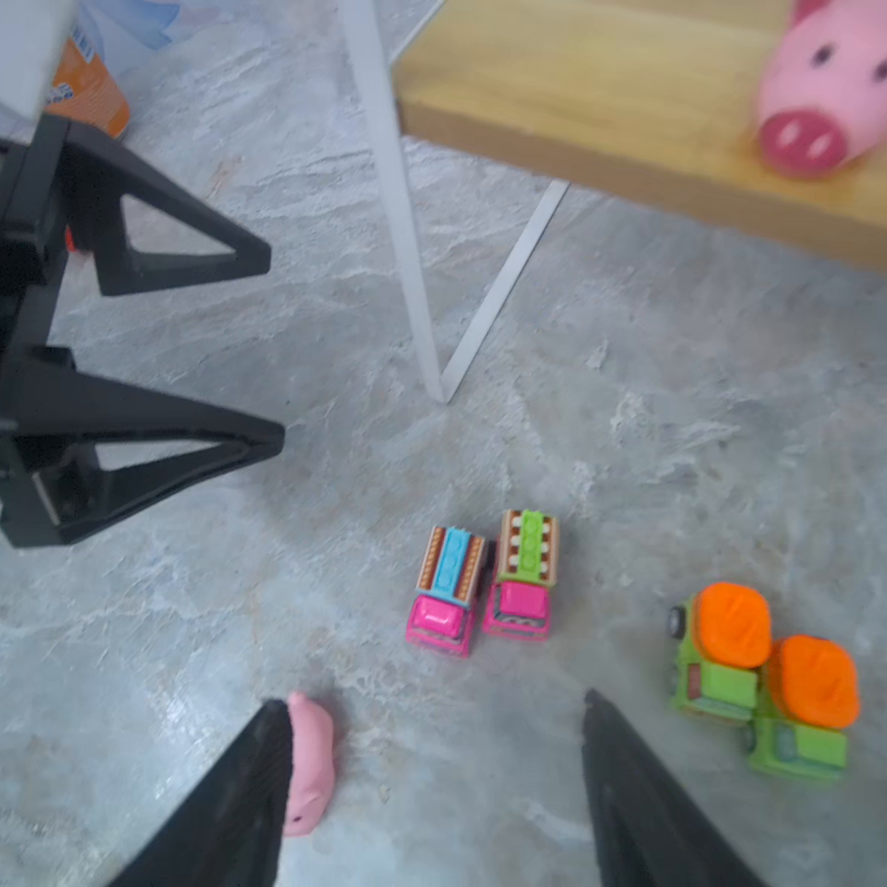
To make space for a caption beside the small pink plastic pig at pixel (861, 53), away from the white corner post at pixel (373, 94), should the image be padded on the left or right edge? -> right
After the small pink plastic pig at pixel (861, 53) and the white corner post at pixel (373, 94) trade places, the small pink plastic pig at pixel (861, 53) ends up on which side of where it started in the image, right or left? -> left
Should the photographer's focus distance for the small pink plastic pig at pixel (861, 53) be set farther or nearer compared with that for the white corner post at pixel (373, 94)? -> nearer
